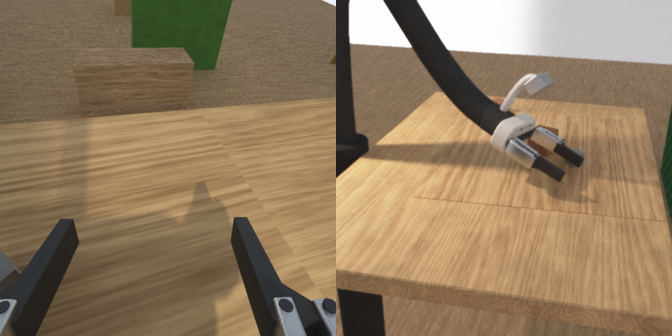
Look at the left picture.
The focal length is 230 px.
**Camera-to-pixel (268,155) range?**
~222 millimeters

**Camera distance of pixel (146,196)?**
~177 millimeters

**How far off is pixel (13,24) from whoever took this picture?**
~2203 millimeters

**Is pixel (17,84) in front of pixel (124,124), as seen from the camera? (yes/no)**
no

**What depth would a depth sensor at the camera report for pixel (19,155)?**
~190 millimeters

